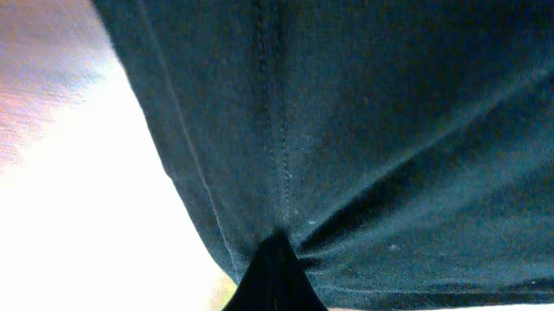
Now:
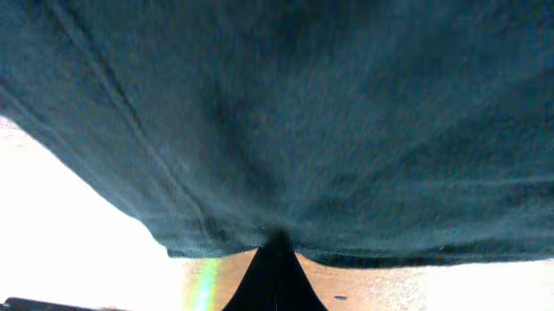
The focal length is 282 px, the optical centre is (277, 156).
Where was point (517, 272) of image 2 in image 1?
out of view
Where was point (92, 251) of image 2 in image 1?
[155, 290]
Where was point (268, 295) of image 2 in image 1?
on the gripper
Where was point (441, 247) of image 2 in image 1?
on the gripper
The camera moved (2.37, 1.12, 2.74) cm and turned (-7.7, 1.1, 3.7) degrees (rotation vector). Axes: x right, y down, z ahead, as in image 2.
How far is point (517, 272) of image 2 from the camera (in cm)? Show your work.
Same point in image 1: out of view, so can't triangulate
Estimated depth ≈ 8.8 cm
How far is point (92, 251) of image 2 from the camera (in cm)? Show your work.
Same point in image 1: (155, 290)
Lens distortion: small
Corrected for the turn = (155, 290) rotated by (7.7, -1.1, -3.7) degrees = (163, 254)
Shift in x = 163 − 92 = 71 px
Pixels from centre = 163 − 277 = -114 px
Depth = (focal length × move right − pixels from centre × move ahead) / shift = (282 × 2.37 − (-114) × 2.74) / 71 = (668.34 − (-312.36)) / 71 = 980.7 / 71 = 13.8 cm
